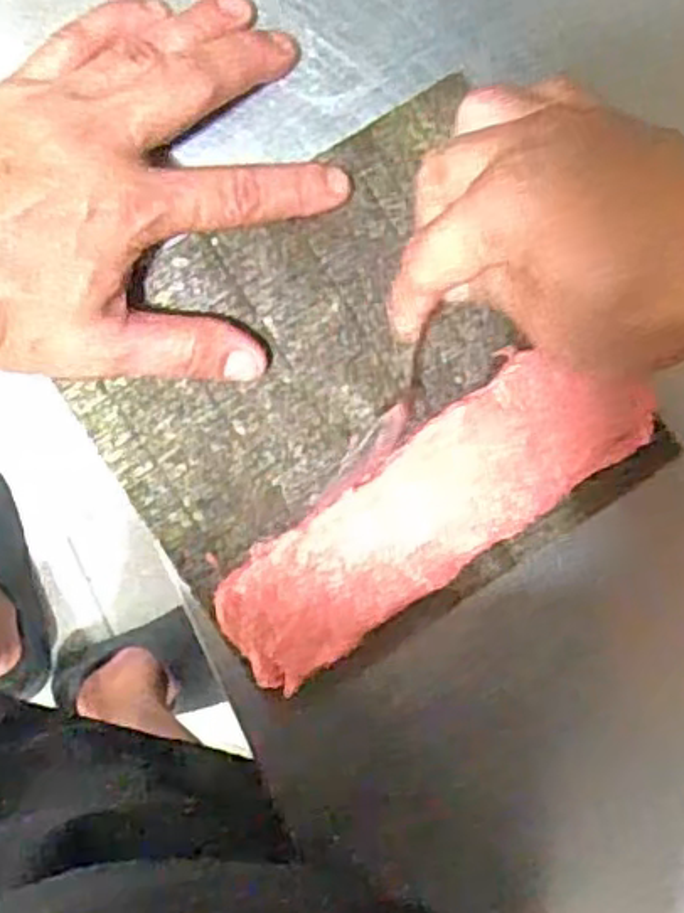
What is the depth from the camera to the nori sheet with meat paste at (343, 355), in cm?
38.4
